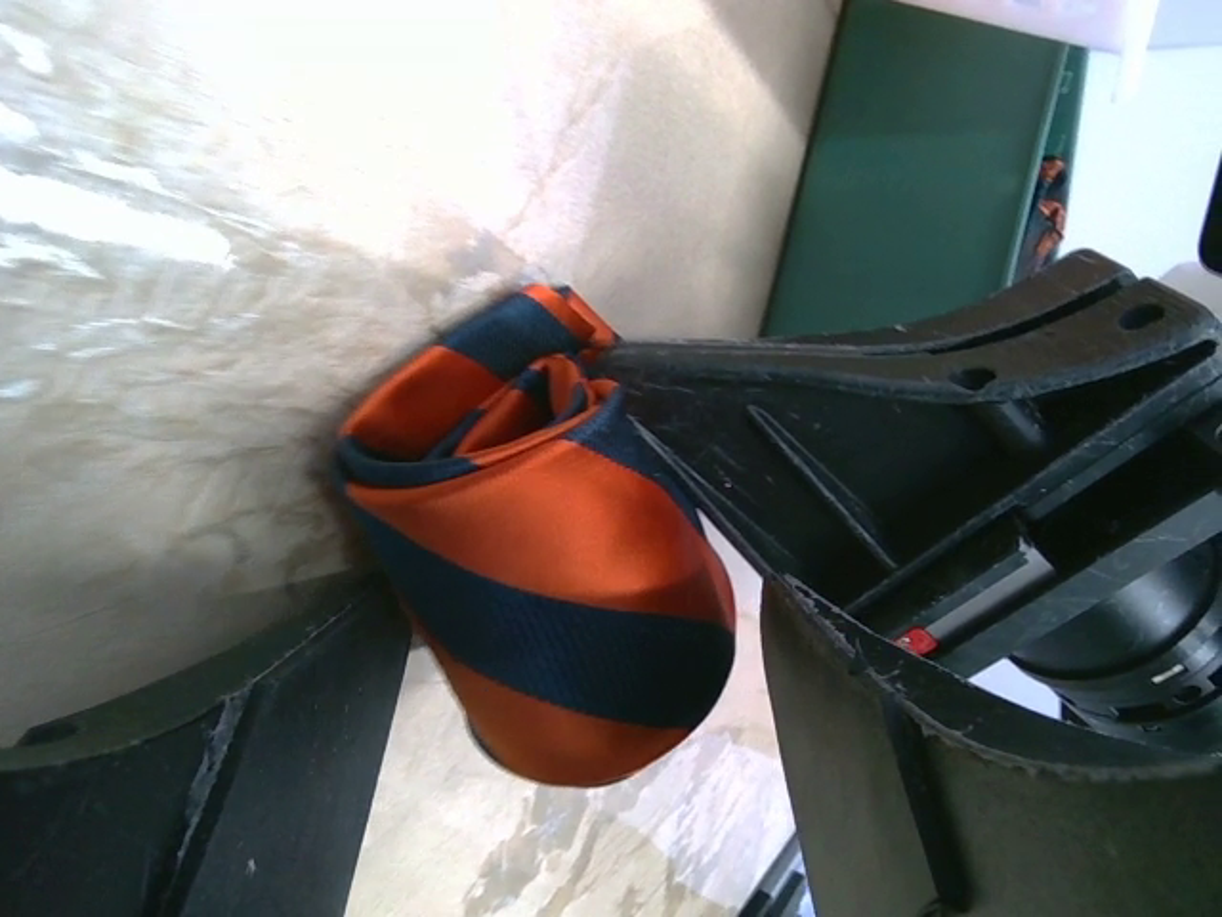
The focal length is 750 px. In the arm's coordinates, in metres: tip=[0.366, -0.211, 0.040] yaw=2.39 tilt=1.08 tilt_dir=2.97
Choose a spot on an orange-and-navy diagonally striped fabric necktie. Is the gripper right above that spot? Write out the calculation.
Orange-and-navy diagonally striped fabric necktie: at (541, 545)
Where the gripper would land: (582, 587)
Gap right in the picture ≈ -0.019 m
Gap up in the picture ≈ 0.019 m
Picture right, in the arm's axes = (cos(yaw), sin(yaw)) = (cos(2.39), sin(2.39)) = (-0.731, 0.683)
Picture up, in the arm's axes = (-sin(yaw), cos(yaw)) = (-0.683, -0.731)
Move = gap right × picture right + gap up × picture up = -0.019 × (-0.731, 0.683) + 0.019 × (-0.683, -0.731) = (0.001, -0.027) m
Goal = tip + move = (0.366, -0.211) + (0.001, -0.027) = (0.367, -0.238) m
Length of the move = √(0.001² + (-0.027)²) = 0.027 m
Lined up (within 0.02 m)? 0.027 ≥ 0.02, so no
